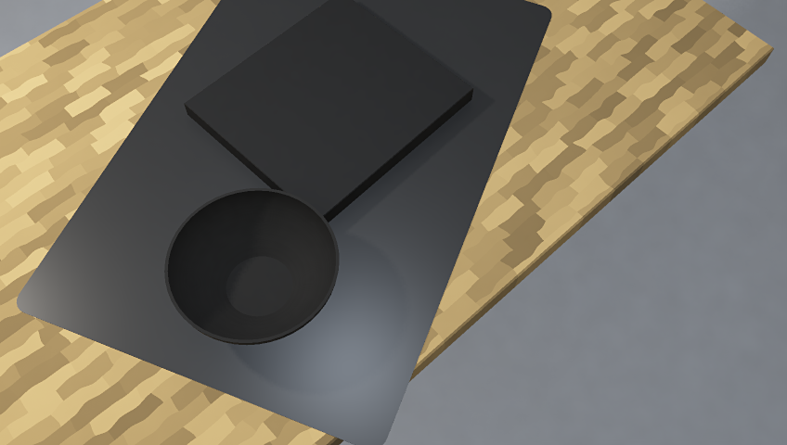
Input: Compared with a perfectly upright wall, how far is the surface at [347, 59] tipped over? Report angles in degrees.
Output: 90
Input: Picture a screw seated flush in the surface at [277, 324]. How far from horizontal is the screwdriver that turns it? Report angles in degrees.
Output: 51
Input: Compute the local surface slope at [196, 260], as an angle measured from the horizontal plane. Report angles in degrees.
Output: 46
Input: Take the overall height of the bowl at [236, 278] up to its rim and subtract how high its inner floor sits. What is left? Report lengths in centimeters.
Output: 5.3
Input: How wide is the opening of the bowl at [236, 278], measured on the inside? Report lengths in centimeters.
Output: 15.4
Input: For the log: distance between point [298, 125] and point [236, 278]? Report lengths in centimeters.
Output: 18.2
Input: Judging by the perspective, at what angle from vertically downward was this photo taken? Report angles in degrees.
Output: 30
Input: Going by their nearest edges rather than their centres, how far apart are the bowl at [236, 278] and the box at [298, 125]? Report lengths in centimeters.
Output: 1.7
